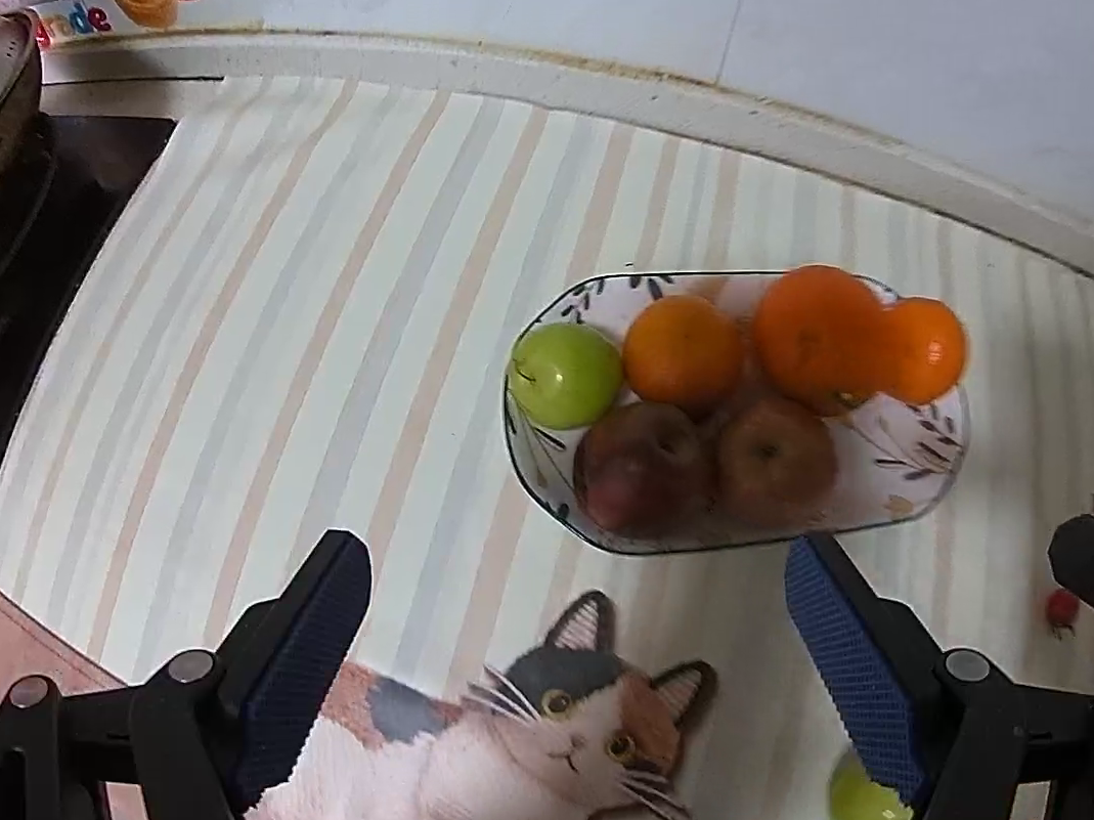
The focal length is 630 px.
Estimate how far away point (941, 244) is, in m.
0.419
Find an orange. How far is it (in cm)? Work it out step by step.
Location: (681, 351)
Edges: (628, 333), (741, 370)
Span in the image = sqrt((741 - 628)^2 + (370 - 333)^2) = 119 px
Real span ≈ 6.2 cm
Distance = focal length * real span / span in the image = 630 * 6.2 / 119 = 32.8 cm
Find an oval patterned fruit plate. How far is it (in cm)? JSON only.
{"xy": [896, 454], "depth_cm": 34.0}
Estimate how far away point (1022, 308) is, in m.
0.401
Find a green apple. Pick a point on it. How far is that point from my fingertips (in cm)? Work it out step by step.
Where the fingertips would meet: pixel (573, 529), depth ≈ 13.1 cm
Green apple: pixel (561, 370), depth ≈ 29.3 cm
Ahead = object depth - fingertip depth = 29.3 - 13.1 = 16.2 cm
Right of the fingertips ≈ -0.6 cm
Down from the fingertips ≈ -3.3 cm
Straight-line distance = sqrt(ahead^2 + right^2 + down^2) = sqrt(16.2^2 + (-0.6)^2 + (-3.3)^2) = 16.5 cm
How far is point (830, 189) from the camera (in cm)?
43.1
